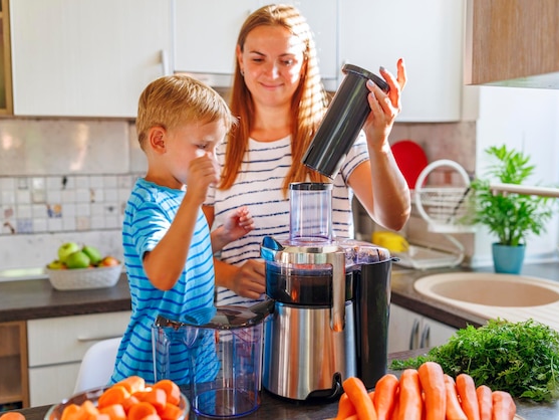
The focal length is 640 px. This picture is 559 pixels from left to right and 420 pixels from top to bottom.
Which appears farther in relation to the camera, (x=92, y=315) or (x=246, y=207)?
(x=92, y=315)

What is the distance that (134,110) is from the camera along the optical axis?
214 cm

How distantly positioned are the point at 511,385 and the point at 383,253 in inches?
11.0

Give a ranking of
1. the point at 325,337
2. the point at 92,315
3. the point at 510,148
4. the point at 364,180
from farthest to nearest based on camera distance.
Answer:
the point at 510,148 → the point at 92,315 → the point at 364,180 → the point at 325,337

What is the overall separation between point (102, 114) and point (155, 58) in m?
0.25

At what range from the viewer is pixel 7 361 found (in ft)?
6.82

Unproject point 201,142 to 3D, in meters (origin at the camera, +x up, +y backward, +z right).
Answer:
(0.12, -1.11, -0.14)

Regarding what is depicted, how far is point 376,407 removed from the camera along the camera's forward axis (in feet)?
2.71

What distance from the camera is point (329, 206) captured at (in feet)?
3.46

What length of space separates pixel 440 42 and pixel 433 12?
11cm

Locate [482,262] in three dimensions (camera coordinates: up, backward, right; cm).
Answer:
(-19, -234, 74)

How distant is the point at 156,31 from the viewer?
6.98 feet

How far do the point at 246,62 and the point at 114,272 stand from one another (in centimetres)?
103

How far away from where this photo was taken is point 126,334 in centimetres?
113

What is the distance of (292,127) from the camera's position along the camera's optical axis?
145 centimetres

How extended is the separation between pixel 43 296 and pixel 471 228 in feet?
4.76

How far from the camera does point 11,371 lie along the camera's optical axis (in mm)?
2038

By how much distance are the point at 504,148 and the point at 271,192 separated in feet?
3.61

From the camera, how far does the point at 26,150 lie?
234cm

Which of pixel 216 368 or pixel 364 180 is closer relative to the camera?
pixel 216 368

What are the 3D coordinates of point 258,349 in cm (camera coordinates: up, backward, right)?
(-22, -100, -3)

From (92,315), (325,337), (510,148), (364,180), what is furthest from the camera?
(510,148)

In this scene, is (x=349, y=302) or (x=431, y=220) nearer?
(x=349, y=302)
